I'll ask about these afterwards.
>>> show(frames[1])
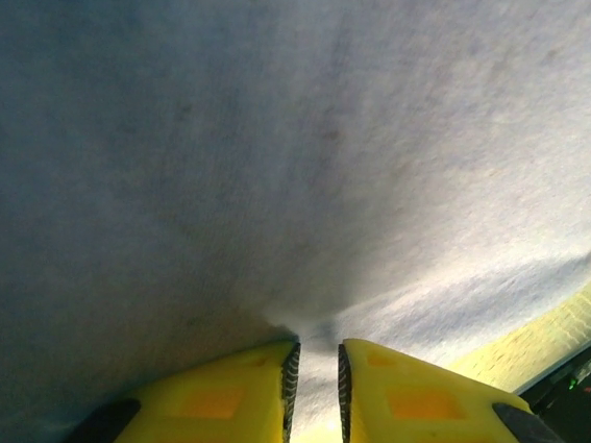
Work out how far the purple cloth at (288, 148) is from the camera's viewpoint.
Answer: 6.0 centimetres or so.
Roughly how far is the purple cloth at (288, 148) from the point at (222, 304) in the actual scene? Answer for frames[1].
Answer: Roughly 3.1 centimetres in a straight line.
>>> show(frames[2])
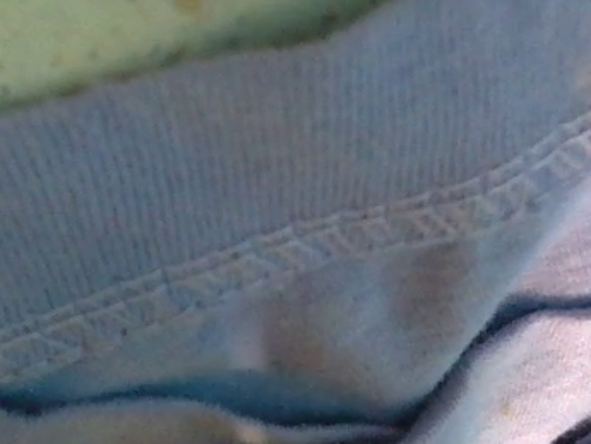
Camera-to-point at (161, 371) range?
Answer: 6.4 centimetres, roughly.
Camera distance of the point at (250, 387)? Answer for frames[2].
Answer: It's about 7.3 centimetres away.
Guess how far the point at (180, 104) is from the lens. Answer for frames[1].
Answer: It's about 4.8 centimetres away.
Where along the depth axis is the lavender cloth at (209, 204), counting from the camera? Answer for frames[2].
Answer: Approximately 5.2 centimetres.
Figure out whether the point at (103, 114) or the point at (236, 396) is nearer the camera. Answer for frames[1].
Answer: the point at (103, 114)
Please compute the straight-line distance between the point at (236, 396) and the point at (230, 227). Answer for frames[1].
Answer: Roughly 2.9 centimetres.
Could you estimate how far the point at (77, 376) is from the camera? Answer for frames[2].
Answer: I'd say 5.9 centimetres.
